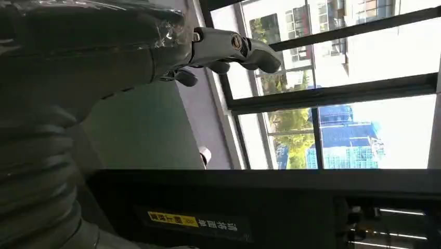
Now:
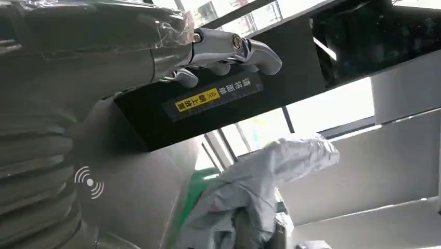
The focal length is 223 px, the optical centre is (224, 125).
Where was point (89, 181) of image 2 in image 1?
out of view
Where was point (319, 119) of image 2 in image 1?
hidden
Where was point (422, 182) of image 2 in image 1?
out of view
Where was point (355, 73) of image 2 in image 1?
out of view
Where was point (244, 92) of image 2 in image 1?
[228, 235]
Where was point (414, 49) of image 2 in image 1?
out of view
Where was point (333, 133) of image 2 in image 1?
hidden
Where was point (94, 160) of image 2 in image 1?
out of view
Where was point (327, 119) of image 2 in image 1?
hidden
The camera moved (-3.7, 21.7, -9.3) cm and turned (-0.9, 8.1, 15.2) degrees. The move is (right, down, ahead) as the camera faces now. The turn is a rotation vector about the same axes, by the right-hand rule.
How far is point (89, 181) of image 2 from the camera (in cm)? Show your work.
Match in image 1: out of view, so can't triangulate
Depth ≈ 34.3 cm
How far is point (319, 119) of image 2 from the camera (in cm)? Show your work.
Match in image 1: hidden, so can't triangulate
Depth ≈ 260.2 cm
